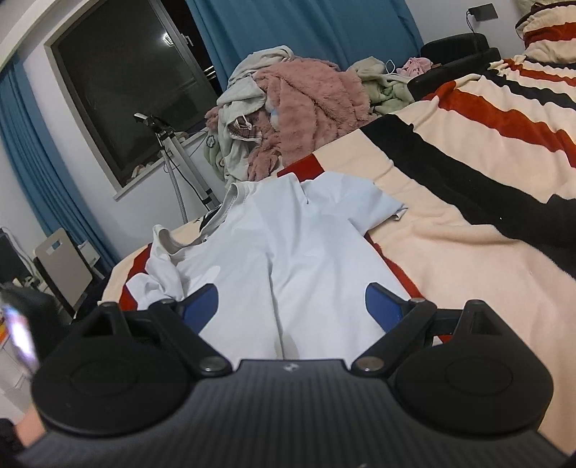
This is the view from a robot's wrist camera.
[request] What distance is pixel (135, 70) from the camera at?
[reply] 1368 mm
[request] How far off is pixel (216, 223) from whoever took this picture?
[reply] 516 mm
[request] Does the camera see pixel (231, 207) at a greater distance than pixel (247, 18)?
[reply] no
